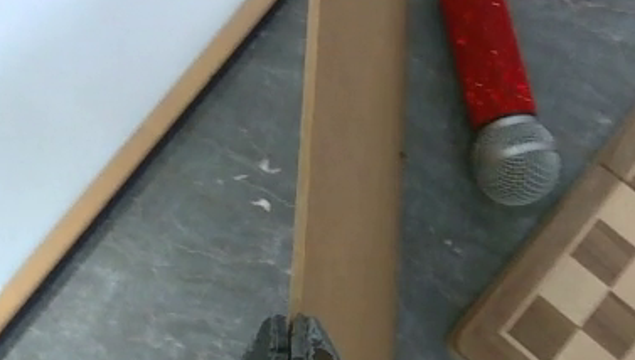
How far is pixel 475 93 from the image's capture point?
1.468 ft

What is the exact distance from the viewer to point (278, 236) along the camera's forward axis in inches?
17.88

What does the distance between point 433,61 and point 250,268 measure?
0.181 meters

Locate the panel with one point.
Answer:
(352, 93)

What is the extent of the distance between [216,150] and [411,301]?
0.511 ft

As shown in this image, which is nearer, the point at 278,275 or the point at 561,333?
the point at 561,333

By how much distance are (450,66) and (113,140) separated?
22.3cm

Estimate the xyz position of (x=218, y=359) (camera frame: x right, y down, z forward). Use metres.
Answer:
(-0.060, 0.109, 0.432)

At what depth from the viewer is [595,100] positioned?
48.4 centimetres

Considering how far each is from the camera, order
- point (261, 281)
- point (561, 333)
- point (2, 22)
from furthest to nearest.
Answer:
point (2, 22)
point (261, 281)
point (561, 333)

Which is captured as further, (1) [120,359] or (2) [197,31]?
(2) [197,31]

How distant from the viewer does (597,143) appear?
1.562 ft

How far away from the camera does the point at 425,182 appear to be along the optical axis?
465mm

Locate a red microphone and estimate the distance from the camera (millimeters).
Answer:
[480,27], 455 millimeters

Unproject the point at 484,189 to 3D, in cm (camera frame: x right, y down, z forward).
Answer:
(10.0, 0.6, 44.1)

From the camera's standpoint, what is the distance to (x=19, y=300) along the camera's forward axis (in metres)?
0.419

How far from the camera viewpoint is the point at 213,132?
0.470 m

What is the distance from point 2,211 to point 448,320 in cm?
28.6

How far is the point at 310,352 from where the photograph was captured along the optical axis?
11.6 cm
